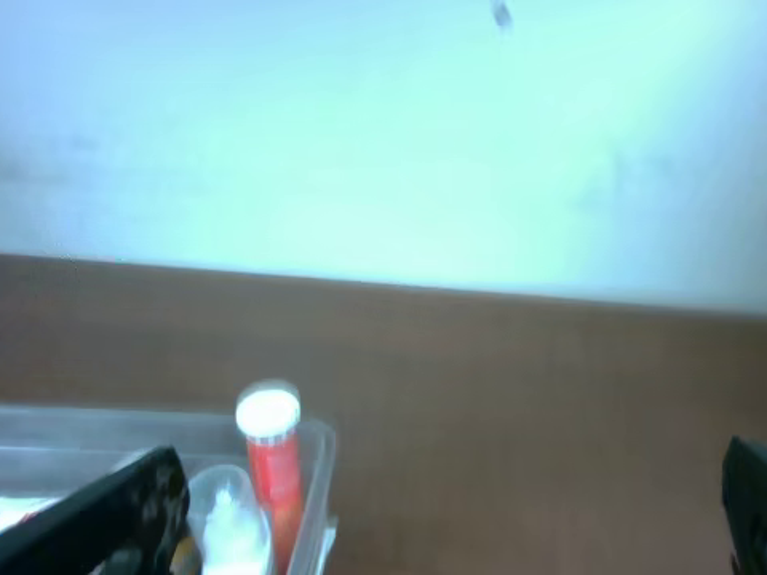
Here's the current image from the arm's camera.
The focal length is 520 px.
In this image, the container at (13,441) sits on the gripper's left.
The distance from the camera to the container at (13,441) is 14 inches.
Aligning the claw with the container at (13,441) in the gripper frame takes 11 inches left and 7 inches down.
